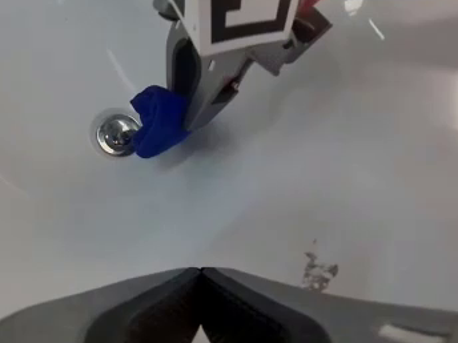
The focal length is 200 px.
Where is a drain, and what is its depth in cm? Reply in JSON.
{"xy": [115, 133], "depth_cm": 27.7}
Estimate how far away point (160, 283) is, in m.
0.082
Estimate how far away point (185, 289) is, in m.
0.087
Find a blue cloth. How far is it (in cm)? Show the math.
Position in the image: (159, 107)
Opposite edges: (159, 86), (161, 152)
Size in the image = sqrt((161 - 159)**2 + (152 - 86)**2) = 66 px
Actual size ~ 7.1 cm
Distance from the camera = focal length * actual size / size in the image = 200 * 7.1 / 66 = 21.5 cm
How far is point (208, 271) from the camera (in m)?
0.099
